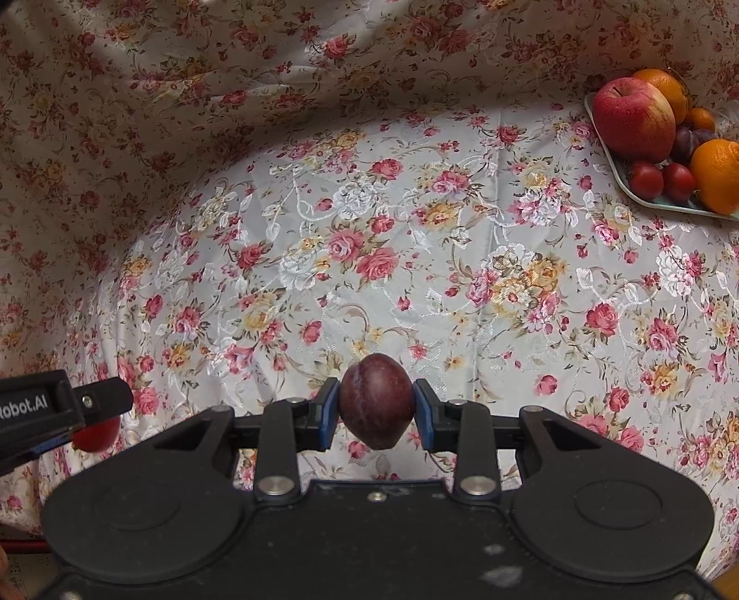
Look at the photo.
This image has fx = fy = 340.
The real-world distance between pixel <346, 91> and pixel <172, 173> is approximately 21.3 centimetres.
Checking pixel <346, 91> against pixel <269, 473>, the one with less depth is pixel <269, 473>.
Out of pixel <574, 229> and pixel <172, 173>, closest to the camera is pixel <574, 229>.
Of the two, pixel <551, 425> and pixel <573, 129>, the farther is pixel <573, 129>.
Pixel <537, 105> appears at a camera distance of 26.5 centimetres.
